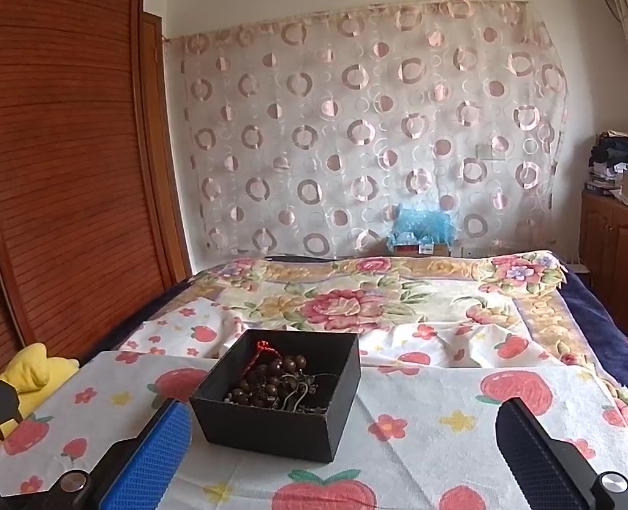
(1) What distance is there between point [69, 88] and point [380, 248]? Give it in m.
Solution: 1.81 metres
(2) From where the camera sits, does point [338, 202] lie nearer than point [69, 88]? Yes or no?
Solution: No
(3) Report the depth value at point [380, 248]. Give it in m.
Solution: 2.21 metres
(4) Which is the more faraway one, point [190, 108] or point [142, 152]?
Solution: Point [190, 108]
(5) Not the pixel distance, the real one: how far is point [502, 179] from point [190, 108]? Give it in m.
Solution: 1.93 metres
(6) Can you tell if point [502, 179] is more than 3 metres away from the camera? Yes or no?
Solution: No
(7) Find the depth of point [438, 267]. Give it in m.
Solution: 1.37 metres
